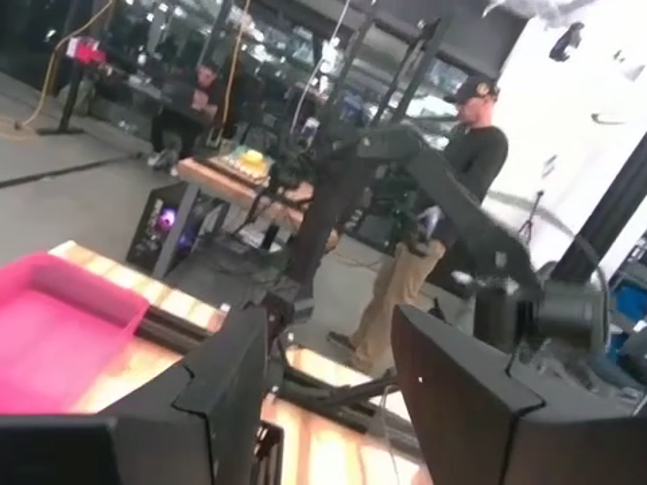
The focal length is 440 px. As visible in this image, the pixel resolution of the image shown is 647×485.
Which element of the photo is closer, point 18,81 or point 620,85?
point 620,85

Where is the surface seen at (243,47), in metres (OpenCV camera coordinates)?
(-0.778, -1.881, 4.174)

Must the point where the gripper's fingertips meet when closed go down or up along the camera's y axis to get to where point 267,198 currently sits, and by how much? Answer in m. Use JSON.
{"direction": "up", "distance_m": 0.215}

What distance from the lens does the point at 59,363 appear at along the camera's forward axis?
1.764ft

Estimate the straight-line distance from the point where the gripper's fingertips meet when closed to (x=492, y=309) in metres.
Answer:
0.449

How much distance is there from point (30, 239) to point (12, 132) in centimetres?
201.3

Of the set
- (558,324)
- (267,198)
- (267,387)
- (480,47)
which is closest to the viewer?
(558,324)

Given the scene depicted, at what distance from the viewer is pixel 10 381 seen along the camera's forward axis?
0.409 meters

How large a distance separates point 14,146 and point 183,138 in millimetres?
1591

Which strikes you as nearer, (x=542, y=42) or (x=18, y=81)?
(x=542, y=42)

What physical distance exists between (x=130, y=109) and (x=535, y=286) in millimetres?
4994

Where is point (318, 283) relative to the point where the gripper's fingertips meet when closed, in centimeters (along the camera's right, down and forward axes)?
(-4.9, 32.9, 360.4)

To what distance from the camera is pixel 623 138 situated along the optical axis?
12.685 ft

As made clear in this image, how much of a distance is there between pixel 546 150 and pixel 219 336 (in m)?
4.650

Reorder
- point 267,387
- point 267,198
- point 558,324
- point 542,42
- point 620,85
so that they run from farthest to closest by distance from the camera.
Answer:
point 542,42 → point 620,85 → point 267,198 → point 267,387 → point 558,324

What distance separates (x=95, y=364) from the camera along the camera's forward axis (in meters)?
0.567

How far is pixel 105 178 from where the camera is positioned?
3775 mm

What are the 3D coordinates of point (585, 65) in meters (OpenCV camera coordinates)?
(2.288, -1.551, 3.953)

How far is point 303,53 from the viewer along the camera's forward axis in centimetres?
420.2

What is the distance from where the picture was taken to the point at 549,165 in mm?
4146

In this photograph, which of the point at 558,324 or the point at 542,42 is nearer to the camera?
the point at 558,324

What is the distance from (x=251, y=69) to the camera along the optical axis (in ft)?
13.905

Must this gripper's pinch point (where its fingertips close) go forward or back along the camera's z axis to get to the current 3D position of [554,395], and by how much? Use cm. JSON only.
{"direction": "back", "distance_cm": 4.5}

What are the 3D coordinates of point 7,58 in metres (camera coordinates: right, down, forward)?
(-3.362, -1.960, 4.401)

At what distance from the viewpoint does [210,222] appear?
3.029 meters

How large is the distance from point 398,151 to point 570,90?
4.231 m

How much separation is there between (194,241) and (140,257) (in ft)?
1.155
